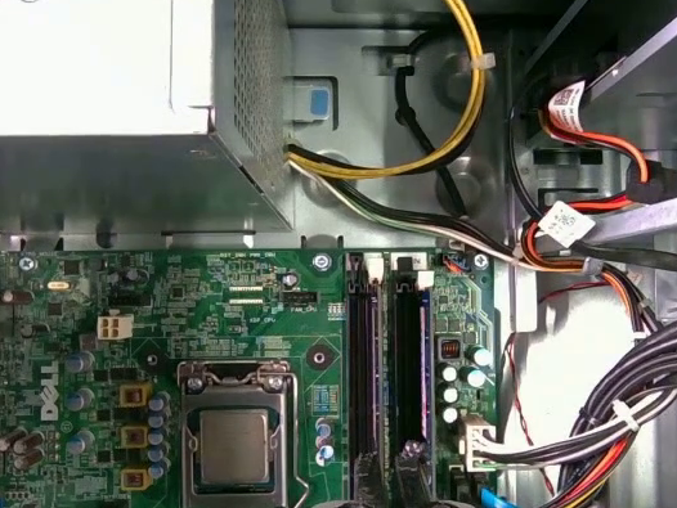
Looking through the camera, point 13,395 is about 9.0 in away.
Point 126,292 has a depth from the camera of 9.2 in.
As far as I can tell, point 151,475 is 8.6 in from the camera.
From the viewpoint of this photo, point 296,377 is 9.0 in away.
